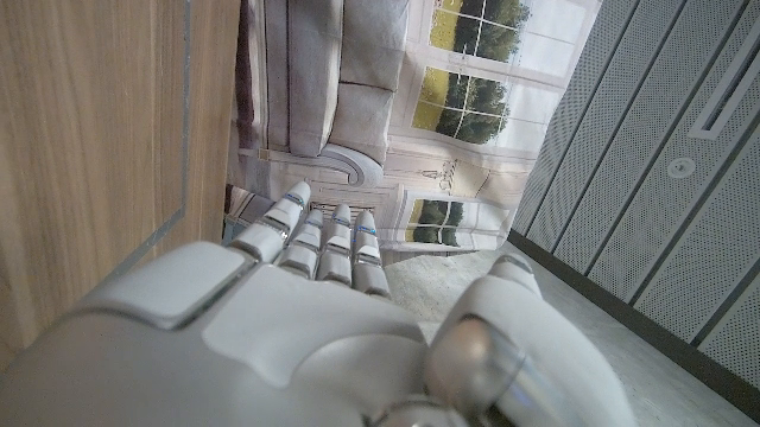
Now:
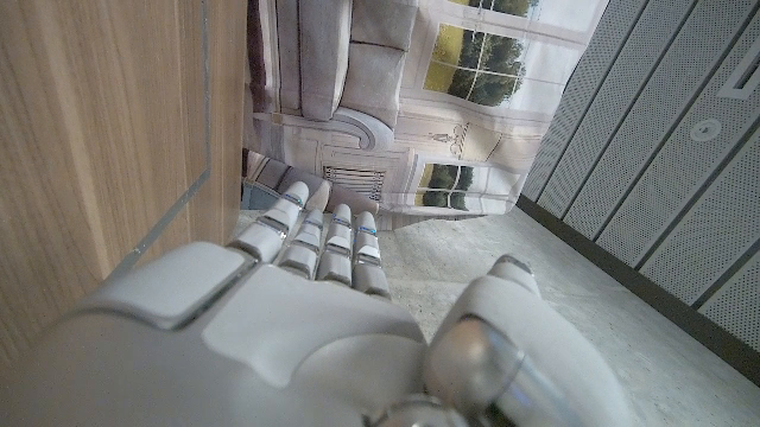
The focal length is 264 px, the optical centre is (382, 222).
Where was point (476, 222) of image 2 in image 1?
[468, 257]
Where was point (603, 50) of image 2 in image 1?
[579, 94]
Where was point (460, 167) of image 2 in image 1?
[450, 203]
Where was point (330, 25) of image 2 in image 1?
[320, 66]
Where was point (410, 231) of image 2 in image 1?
[401, 268]
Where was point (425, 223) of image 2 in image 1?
[416, 259]
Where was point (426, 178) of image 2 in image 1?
[417, 214]
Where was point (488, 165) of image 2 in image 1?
[478, 201]
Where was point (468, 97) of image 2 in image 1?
[456, 135]
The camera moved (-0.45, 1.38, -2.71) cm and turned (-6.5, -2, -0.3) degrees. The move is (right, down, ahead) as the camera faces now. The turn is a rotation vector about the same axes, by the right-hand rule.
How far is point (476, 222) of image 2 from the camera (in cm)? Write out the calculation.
In image 1: (468, 257)
Lens distortion: small
Corrected for the turn = (468, 257) rotated by (6.5, 2, 0.3) degrees = (477, 228)
Parallax in y = 228 - 222 = 6 px, too small to triangulate
Depth by eye ≈ 136.1 cm
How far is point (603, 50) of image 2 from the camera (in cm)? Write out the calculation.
In image 1: (579, 94)
Lens distortion: small, but non-square pixels can throw off triangulation
Depth by eye ≈ 129.8 cm
